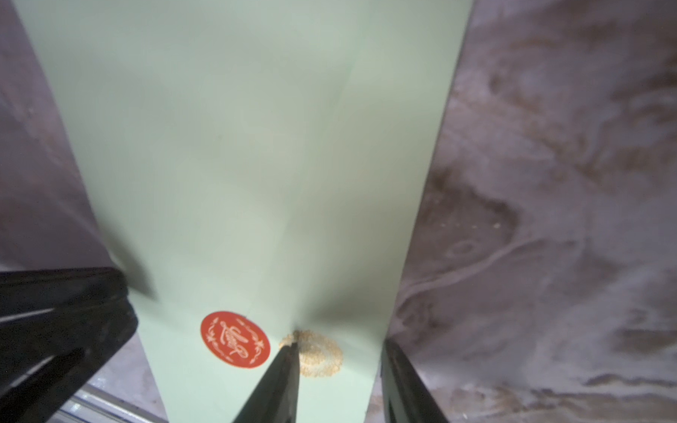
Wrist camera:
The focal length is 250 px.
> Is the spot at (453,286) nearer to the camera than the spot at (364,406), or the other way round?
The spot at (453,286).
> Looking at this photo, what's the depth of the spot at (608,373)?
~7.9cm.
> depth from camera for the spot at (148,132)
~7.5cm.
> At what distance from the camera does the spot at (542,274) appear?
~7.0cm.
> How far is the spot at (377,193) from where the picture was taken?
~7.0cm.
